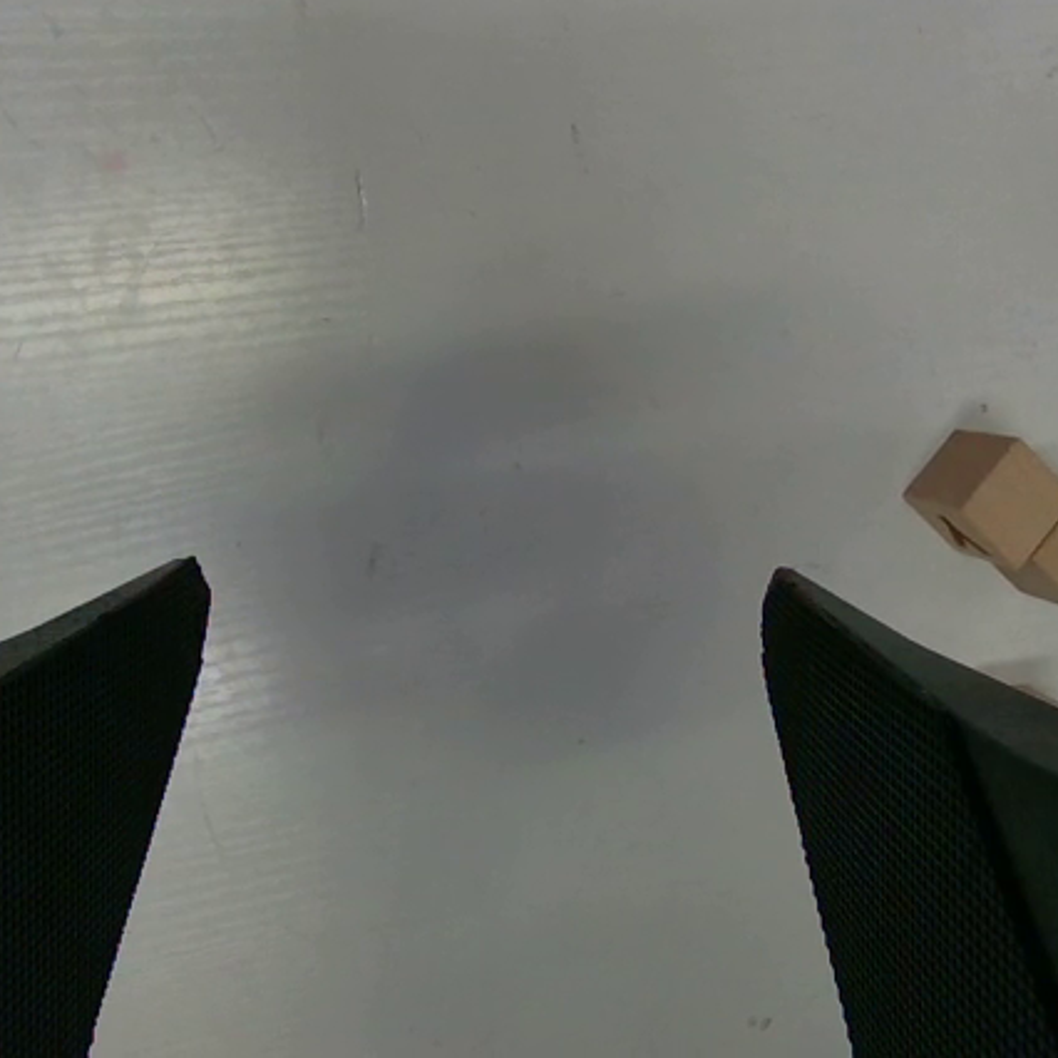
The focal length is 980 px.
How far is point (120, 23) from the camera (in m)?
0.250
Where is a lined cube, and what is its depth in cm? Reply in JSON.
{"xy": [984, 492], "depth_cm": 29.1}
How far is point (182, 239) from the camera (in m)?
0.260
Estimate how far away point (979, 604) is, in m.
0.330
